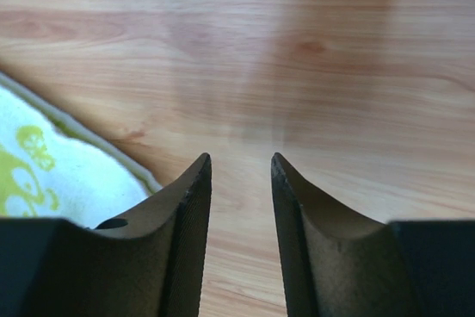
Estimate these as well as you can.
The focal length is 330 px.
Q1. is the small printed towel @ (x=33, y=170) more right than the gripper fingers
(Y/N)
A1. N.

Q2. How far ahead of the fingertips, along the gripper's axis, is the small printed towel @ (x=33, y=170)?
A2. 2.8cm along the approach axis.

